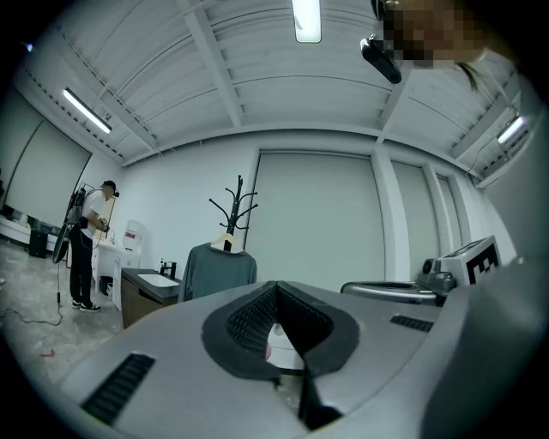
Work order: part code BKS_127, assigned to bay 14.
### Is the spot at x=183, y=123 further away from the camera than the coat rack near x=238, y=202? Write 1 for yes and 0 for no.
1

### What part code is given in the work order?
BKS_127

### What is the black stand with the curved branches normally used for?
Hanging coats and other clothes

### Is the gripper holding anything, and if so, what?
It doesn't appear to be holding anything.

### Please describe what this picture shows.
A wide-angle view past a gripper's dark jaws shows a white room with a dark shirt on a hanger by a black coat rack, a person in a cap standing on the left, and part of another person at the upper right.

